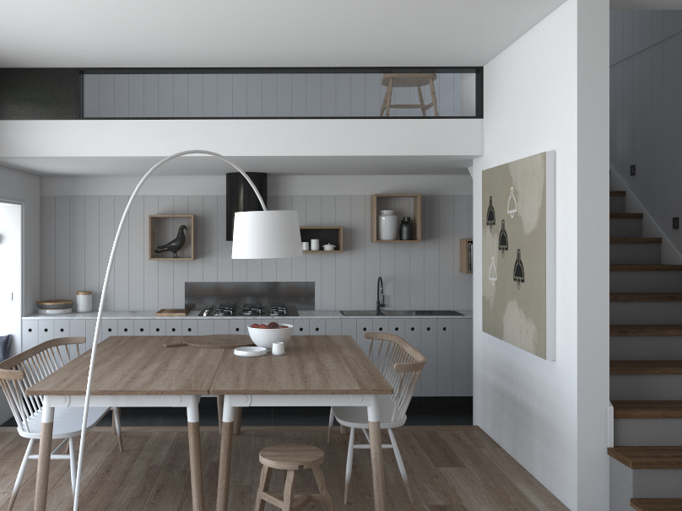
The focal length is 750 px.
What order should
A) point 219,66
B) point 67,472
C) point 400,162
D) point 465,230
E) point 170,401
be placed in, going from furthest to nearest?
1. point 465,230
2. point 400,162
3. point 219,66
4. point 67,472
5. point 170,401

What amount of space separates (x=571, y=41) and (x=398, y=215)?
3713 mm

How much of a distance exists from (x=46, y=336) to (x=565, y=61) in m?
5.19

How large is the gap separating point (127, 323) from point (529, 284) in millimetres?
3934

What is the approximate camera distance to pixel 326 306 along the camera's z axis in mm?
7758

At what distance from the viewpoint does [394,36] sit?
4956 millimetres

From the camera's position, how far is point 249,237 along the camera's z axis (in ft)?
14.8

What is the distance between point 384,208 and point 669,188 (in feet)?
9.51

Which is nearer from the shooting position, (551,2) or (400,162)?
(551,2)

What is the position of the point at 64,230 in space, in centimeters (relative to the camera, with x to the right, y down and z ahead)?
(-285, -25, 747)

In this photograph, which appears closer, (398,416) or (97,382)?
(97,382)

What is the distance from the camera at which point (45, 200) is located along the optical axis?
745 centimetres

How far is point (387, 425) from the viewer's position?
4.32 meters

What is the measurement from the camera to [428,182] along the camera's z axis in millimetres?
7834

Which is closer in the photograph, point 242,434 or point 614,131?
point 242,434

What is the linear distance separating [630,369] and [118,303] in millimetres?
4988

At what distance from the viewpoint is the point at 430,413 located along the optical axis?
23.3ft

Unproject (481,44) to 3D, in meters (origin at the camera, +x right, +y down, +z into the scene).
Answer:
(0.96, -1.46, 5.22)

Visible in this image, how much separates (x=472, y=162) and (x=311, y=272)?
2115 millimetres

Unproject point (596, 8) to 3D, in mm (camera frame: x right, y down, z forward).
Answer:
(1376, -1343, 4168)

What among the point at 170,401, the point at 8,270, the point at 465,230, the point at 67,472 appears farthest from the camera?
the point at 465,230

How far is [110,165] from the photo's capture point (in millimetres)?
6411

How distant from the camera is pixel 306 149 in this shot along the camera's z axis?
19.0 feet
